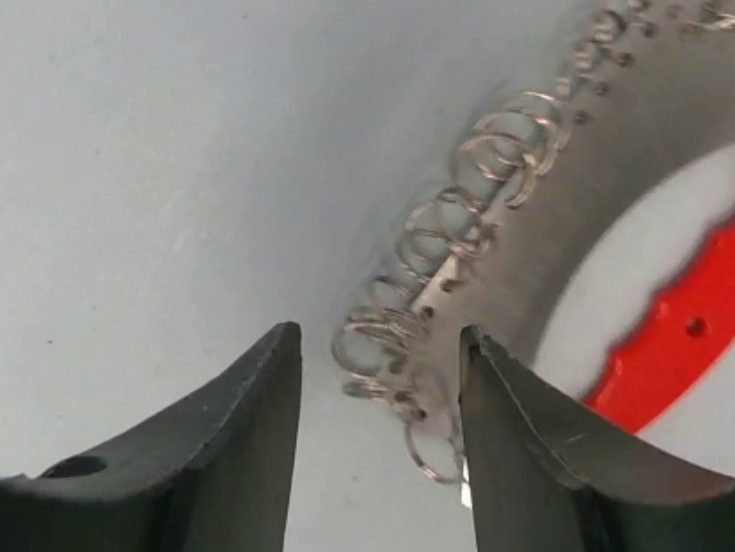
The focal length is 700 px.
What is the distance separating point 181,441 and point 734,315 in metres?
0.185

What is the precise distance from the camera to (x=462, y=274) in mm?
208

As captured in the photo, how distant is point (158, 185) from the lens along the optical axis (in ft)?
0.638

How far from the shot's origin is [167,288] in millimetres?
201

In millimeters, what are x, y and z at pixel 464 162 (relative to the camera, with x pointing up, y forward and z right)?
(33, 202, 28)

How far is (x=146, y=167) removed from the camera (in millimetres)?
193

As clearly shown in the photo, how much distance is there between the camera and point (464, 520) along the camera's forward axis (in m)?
0.226

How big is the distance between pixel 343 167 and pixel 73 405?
105mm

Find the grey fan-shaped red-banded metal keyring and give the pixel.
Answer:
[643, 114]

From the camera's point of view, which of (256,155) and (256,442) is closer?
(256,442)

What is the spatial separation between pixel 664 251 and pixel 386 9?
0.112 metres

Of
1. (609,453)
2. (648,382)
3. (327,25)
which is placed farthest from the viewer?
(648,382)

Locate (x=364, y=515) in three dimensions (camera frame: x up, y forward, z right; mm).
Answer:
(-76, 222, -1)

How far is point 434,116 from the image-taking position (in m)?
0.198

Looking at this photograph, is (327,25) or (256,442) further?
(327,25)

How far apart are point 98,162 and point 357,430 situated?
0.109 metres

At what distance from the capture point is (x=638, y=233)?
0.695ft

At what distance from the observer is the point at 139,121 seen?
0.624 feet
